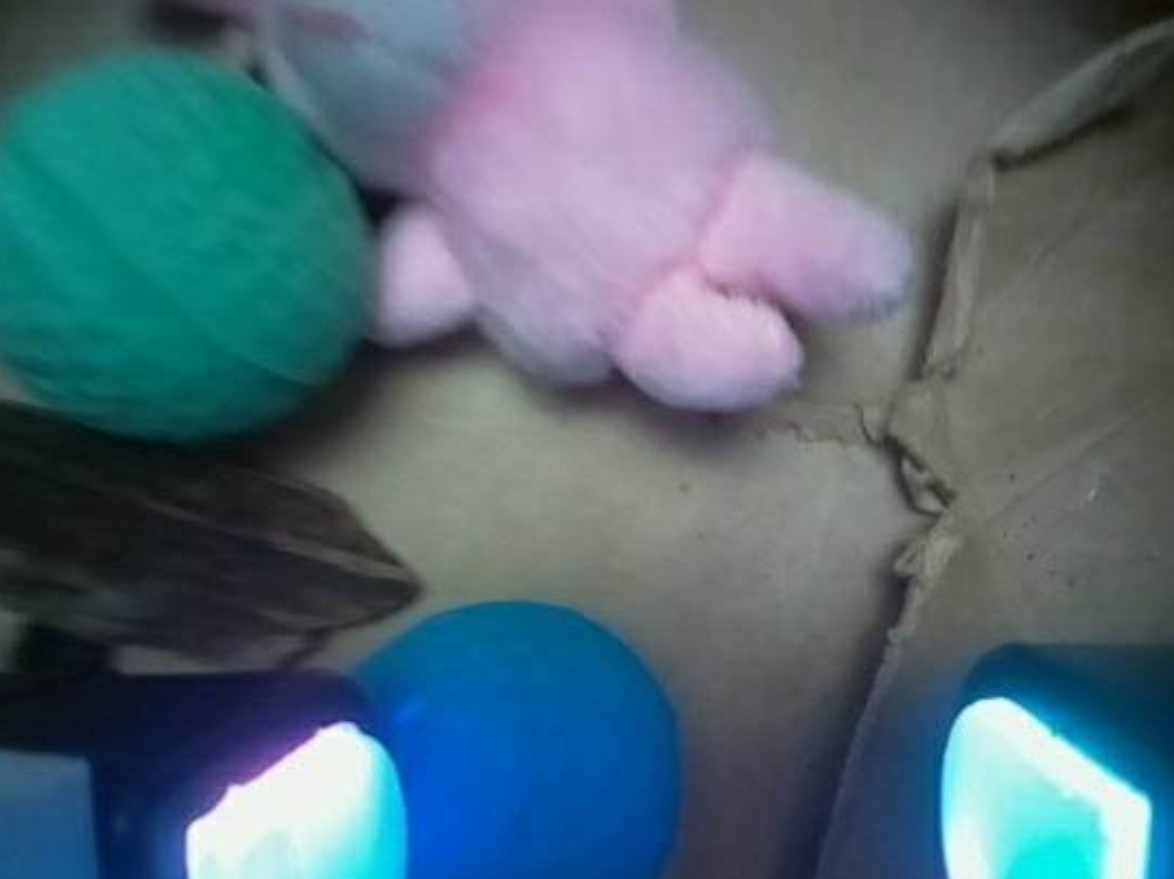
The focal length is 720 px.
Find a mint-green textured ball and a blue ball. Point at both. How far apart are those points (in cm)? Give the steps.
Mint-green textured ball: pixel (173, 239), depth ≈ 5.9 cm
Blue ball: pixel (527, 724), depth ≈ 7.1 cm
Difference in the image plane ≈ 5.3 cm
Depth difference = 7.1 - 5.9 = 1.2 cm
Straight-line distance = √(difference in the image plane² + depth difference²) = √(5.3² + 1.2²) = 5.4 cm
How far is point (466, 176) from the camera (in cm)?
7.3
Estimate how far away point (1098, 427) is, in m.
0.099
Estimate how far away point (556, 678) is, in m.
0.074
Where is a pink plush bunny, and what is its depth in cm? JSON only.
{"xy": [606, 215], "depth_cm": 7.2}
